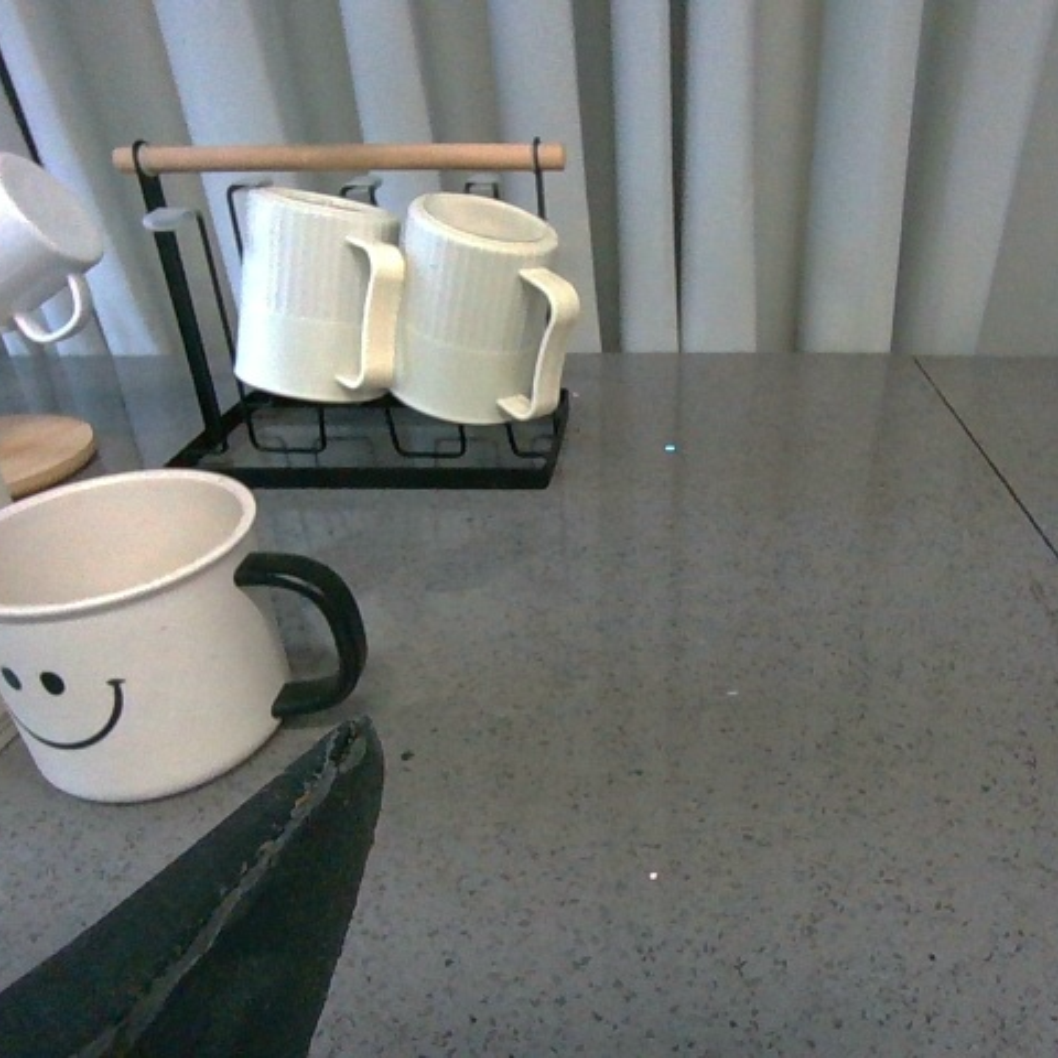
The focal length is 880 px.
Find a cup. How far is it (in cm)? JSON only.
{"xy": [113, 627], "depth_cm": 26.2}
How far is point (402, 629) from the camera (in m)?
0.389
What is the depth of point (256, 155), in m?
0.481
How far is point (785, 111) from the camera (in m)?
0.655
